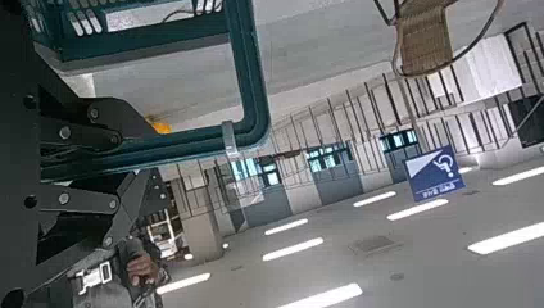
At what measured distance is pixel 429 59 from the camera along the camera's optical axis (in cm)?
178.4

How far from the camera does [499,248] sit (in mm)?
3065

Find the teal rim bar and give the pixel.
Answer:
(244,90)

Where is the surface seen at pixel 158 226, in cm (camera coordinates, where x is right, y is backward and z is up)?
(-266.9, -642.6, -160.8)

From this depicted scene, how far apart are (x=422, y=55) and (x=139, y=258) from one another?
192.6cm

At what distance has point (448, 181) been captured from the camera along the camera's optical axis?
3.528m

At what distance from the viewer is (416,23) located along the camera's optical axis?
5.664 feet

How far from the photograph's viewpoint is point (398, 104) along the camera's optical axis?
183.58 inches

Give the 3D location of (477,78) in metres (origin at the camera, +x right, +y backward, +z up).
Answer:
(3.124, -4.224, 1.202)

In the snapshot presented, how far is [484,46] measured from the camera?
4.204m

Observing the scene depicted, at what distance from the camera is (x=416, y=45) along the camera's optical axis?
176.3cm

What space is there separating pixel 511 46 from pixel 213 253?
6720 mm

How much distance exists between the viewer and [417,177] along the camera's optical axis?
345.8 cm
